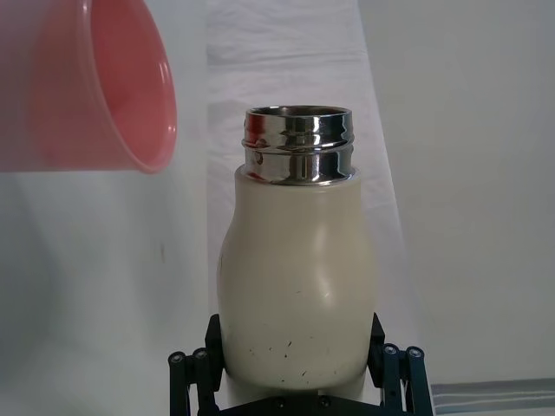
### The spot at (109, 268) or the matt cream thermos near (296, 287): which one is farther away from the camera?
The spot at (109, 268).

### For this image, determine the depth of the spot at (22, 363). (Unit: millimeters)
About 158 millimeters.

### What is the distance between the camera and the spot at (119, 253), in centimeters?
About 25.4 centimeters.

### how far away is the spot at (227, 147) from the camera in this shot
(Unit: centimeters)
About 62.0 centimeters.

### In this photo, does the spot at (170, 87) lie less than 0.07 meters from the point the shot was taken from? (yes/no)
No.

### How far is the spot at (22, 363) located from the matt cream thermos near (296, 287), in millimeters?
About 137 millimeters.

